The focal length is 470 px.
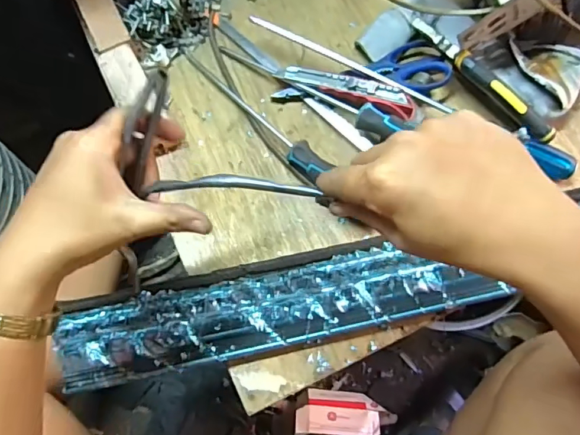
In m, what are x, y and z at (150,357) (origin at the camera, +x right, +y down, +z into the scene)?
(-0.131, 0.132, 0.436)

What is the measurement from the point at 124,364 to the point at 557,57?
21.85 inches

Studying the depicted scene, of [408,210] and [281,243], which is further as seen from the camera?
[281,243]

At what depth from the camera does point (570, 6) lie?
552 mm

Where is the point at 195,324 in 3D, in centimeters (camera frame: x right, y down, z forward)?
(-8.9, 10.1, 44.1)

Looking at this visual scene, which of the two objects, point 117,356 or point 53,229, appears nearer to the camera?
point 53,229

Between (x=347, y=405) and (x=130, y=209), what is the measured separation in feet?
1.82

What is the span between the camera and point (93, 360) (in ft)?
1.42

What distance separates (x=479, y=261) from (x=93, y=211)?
0.22m

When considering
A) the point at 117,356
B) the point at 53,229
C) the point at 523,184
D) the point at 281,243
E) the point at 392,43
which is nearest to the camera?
the point at 523,184

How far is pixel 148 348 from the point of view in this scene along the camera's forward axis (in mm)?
437

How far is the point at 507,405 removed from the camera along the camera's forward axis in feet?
1.19

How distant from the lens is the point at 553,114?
51.3cm

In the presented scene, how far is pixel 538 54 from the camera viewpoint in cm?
53.6

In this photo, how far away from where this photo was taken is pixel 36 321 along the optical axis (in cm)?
28.4

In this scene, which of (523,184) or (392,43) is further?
(392,43)

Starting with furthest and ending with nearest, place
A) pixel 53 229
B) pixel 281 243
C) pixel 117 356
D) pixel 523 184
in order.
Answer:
pixel 281 243 → pixel 117 356 → pixel 53 229 → pixel 523 184

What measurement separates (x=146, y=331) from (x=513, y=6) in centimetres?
49.2

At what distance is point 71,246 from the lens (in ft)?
0.93

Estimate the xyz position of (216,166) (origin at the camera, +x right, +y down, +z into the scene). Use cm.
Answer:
(-8.3, -5.7, 53.3)

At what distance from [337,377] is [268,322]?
37.2 cm

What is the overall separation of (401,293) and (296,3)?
398mm

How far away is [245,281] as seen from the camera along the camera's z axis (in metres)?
0.45
